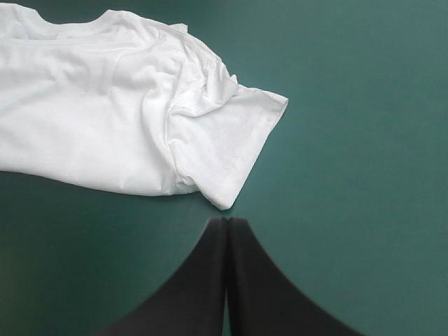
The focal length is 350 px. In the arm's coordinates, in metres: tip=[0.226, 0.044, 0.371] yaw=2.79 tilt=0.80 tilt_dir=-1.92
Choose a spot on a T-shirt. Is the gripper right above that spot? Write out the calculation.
T-shirt: pixel (119, 104)
Going straight down, the gripper lands at: (222, 292)
Offset right in the image ≈ -0.146 m
Offset up in the image ≈ 0.237 m
Image right, in the arm's axes = (cos(yaw), sin(yaw)) = (cos(2.79), sin(2.79)) = (-0.939, 0.344)
Image up, in the arm's axes = (-sin(yaw), cos(yaw)) = (-0.344, -0.939)
Move = offset right * image right + offset up * image up = -0.146 * (-0.939, 0.344) + 0.237 * (-0.344, -0.939) = (0.056, -0.273) m
Target = tip + move = (0.226, 0.044) + (0.056, -0.273) = (0.282, -0.229) m
Distance to move = sqrt(0.056^2 + (-0.273)^2) = 0.279 m
Lined up (within 0.02 m)? 0.279 >= 0.02, so no
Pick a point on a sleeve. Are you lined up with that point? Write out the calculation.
Sleeve: pixel (222, 120)
Going straight down, the gripper lands at: (222, 292)
Offset right in the image ≈ -0.003 m
Offset up in the image ≈ 0.216 m
Image right, in the arm's axes = (cos(yaw), sin(yaw)) = (cos(2.79), sin(2.79)) = (-0.939, 0.344)
Image up, in the arm's axes = (-sin(yaw), cos(yaw)) = (-0.344, -0.939)
Move = offset right * image right + offset up * image up = -0.003 * (-0.939, 0.344) + 0.216 * (-0.344, -0.939) = (-0.071, -0.204) m
Target = tip + move = (0.226, 0.044) + (-0.071, -0.204) = (0.155, -0.160) m
Distance to move = sqrt((-0.071)^2 + (-0.204)^2) = 0.216 m
Lined up (within 0.02 m)? 0.216 >= 0.02, so no
